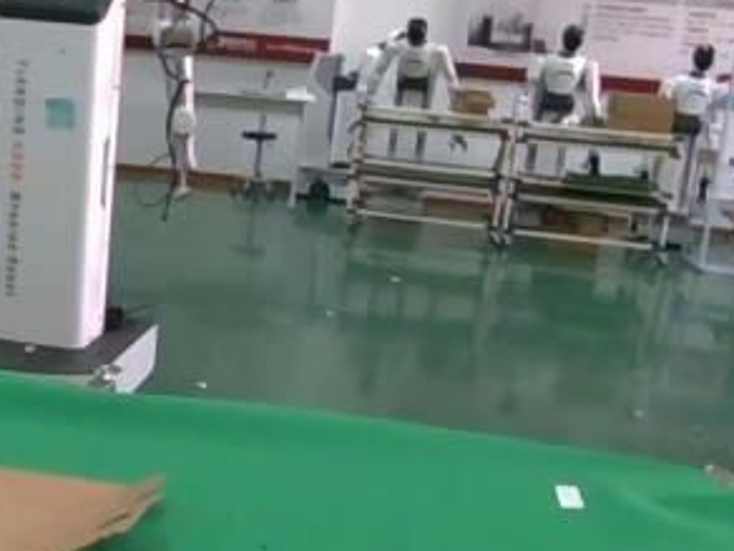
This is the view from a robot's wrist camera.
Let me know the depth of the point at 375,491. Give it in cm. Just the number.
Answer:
68.1
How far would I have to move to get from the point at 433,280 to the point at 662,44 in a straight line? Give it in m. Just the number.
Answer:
2.479
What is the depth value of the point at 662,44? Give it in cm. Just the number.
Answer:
635.8
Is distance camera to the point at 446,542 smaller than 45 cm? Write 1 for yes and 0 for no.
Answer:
0
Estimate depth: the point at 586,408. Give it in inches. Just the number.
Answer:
135.7
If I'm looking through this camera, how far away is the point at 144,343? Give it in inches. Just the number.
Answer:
108.7
